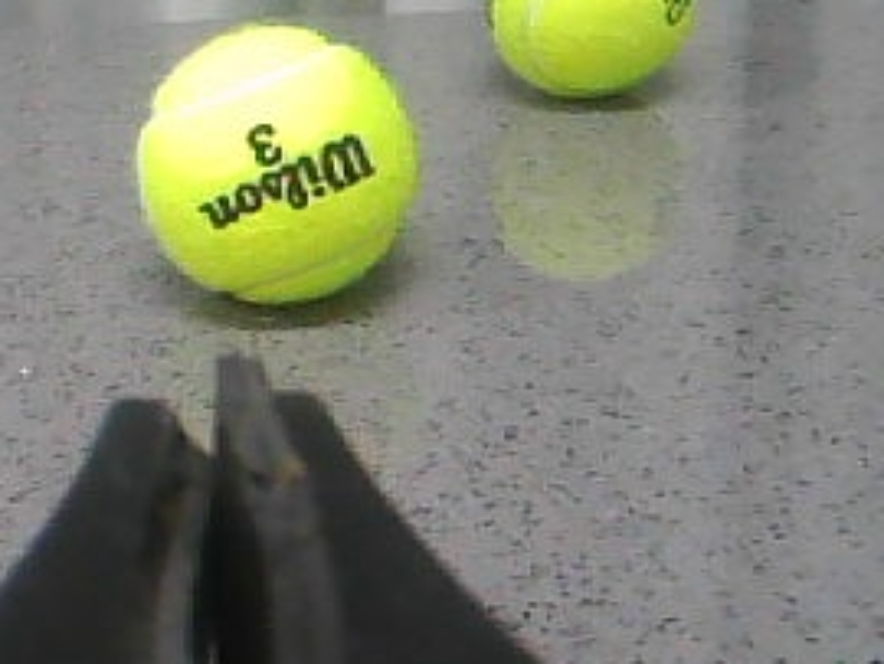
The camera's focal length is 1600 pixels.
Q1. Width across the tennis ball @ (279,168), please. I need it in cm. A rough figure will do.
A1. About 6 cm

